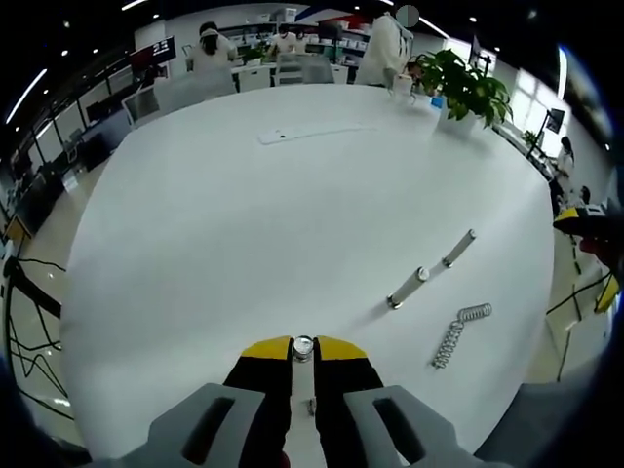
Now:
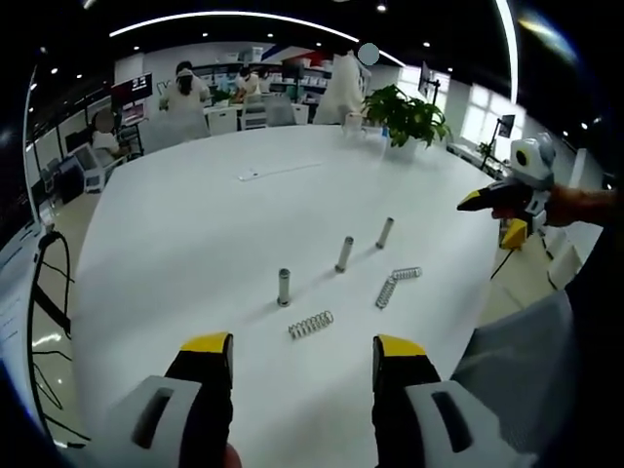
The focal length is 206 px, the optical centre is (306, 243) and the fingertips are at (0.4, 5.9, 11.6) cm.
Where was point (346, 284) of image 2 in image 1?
[399, 324]
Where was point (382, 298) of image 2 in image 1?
[441, 353]
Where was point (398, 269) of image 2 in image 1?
[466, 307]
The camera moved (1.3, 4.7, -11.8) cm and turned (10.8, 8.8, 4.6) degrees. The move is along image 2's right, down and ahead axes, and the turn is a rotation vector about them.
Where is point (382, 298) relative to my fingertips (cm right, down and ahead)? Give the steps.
Match in image 1: (441, 353)
Lens distortion: too large to triangulate
Depth ≈ 26.0 cm
Right of the camera ≈ 10.3 cm
Down from the camera ≈ 7.6 cm
From the fingertips = (right, down, depth) - fingertips = (10.3, 7.6, 26.0) - (0.4, 5.9, 11.6) = (9.9, 1.7, 14.4) cm
Would closing now pinch that exact spot? no
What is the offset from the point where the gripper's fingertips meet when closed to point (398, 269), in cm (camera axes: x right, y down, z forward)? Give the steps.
Match in image 1: (466, 307)
Lens distortion: too large to triangulate
Depth ≈ 30.8 cm
Right of the camera ≈ 14.8 cm
Down from the camera ≈ 4.3 cm
From the fingertips = (right, down, depth) - fingertips = (14.8, 4.3, 30.8) - (0.4, 5.9, 11.6) = (14.4, -1.6, 19.2) cm
Would closing now pinch that exact spot? no
